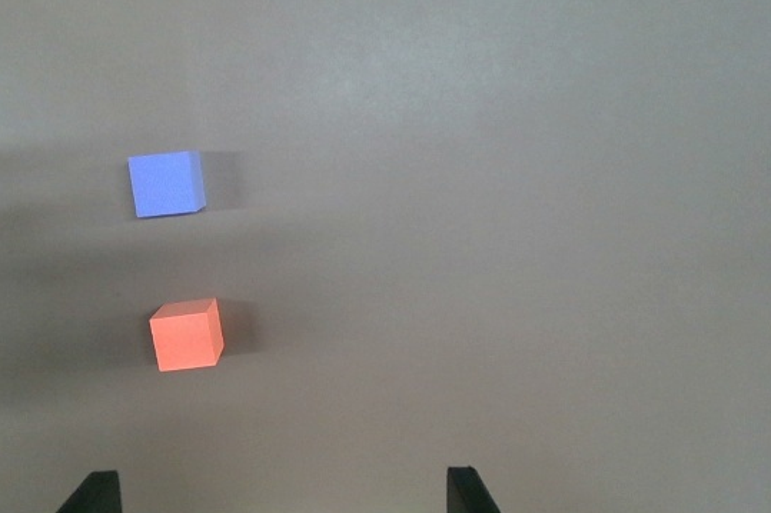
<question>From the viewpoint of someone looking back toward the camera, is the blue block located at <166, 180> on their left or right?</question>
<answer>right</answer>
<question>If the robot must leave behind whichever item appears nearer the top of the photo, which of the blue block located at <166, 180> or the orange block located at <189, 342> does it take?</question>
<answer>the orange block</answer>
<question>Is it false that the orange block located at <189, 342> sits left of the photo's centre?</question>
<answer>no</answer>
